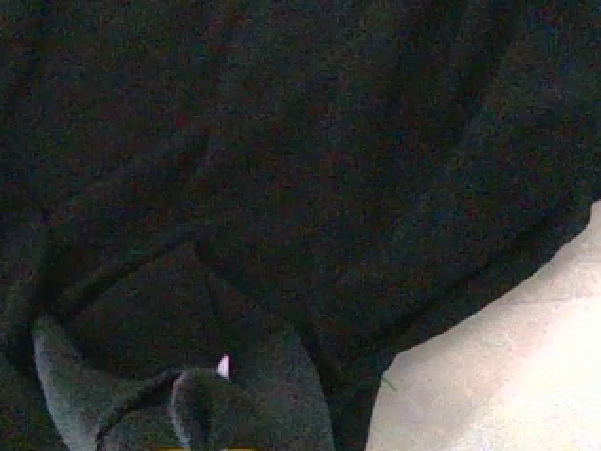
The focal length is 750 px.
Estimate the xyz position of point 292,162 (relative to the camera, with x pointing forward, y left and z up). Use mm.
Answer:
(297, 4, 25)

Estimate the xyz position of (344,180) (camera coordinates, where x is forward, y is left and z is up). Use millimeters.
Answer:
(282, -15, 17)

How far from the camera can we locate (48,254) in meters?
0.309

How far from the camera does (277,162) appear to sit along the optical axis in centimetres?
29.8

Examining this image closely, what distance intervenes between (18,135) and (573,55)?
232 millimetres

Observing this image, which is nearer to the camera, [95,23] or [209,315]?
[209,315]

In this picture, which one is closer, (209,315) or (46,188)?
(209,315)

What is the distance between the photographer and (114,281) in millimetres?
304

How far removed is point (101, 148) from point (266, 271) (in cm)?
9.5

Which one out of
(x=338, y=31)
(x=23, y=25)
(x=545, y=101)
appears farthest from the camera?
(x=23, y=25)

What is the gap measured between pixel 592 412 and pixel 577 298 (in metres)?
0.039

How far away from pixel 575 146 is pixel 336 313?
0.326 feet

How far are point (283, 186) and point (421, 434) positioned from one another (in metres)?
0.107

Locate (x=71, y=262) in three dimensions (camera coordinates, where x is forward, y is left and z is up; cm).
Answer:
(31.1, 9.8, -1.6)

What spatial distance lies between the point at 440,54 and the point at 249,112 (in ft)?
0.250

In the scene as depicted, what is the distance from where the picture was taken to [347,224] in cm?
28.1

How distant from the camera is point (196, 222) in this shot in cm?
30.1

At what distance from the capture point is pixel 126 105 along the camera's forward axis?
32.2 cm

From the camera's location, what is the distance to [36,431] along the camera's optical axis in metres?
0.280

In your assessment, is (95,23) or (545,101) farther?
(95,23)

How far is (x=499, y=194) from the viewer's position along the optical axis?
0.268 meters

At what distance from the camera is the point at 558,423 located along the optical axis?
0.273m

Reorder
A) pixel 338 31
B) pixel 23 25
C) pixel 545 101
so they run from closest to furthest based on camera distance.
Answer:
pixel 545 101
pixel 338 31
pixel 23 25
